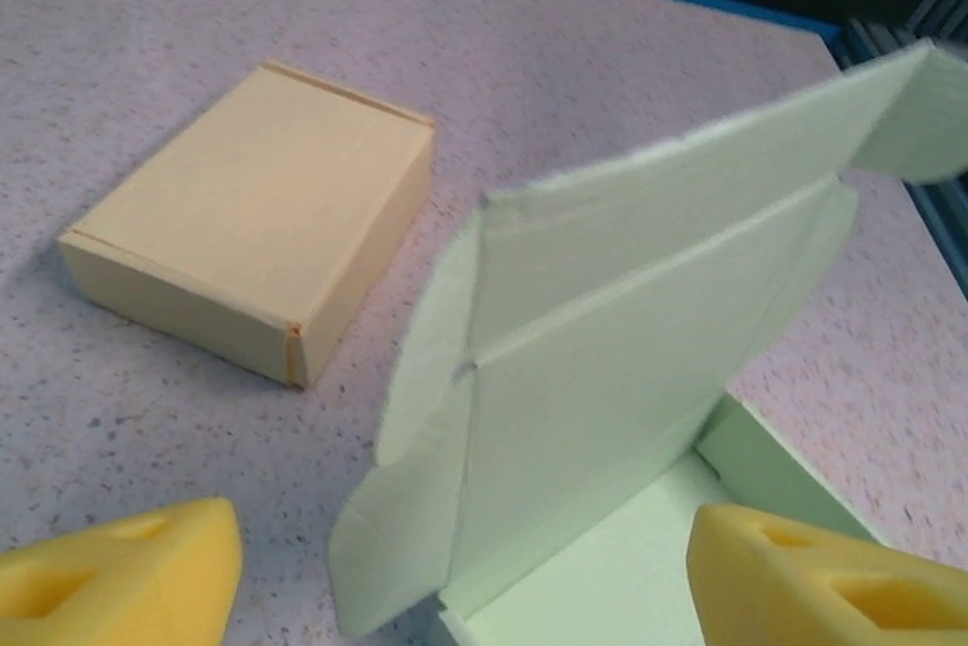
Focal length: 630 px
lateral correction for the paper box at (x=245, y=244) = left
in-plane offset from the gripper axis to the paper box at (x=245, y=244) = left 0.090 m and down 0.023 m
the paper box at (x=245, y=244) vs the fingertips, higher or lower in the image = higher
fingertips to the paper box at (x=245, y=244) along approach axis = 0.172 m
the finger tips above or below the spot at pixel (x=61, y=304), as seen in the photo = below
